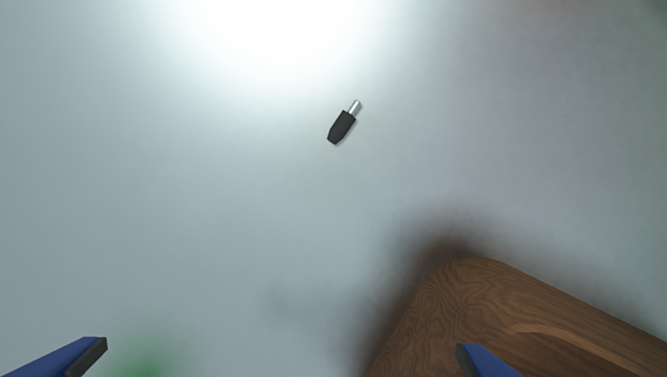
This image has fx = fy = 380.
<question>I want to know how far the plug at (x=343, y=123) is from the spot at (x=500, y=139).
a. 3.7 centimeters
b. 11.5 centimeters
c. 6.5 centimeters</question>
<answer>b. 11.5 centimeters</answer>
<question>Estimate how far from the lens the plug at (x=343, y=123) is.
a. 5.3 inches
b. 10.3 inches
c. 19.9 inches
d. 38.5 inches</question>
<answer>b. 10.3 inches</answer>
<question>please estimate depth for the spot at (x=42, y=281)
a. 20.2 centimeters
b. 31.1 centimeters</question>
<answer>b. 31.1 centimeters</answer>
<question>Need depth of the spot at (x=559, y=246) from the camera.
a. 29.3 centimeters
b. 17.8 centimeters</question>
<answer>a. 29.3 centimeters</answer>
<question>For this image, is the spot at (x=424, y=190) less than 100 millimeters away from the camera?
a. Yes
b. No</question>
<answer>b. No</answer>
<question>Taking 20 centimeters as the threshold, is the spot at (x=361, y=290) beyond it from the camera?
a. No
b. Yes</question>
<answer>b. Yes</answer>
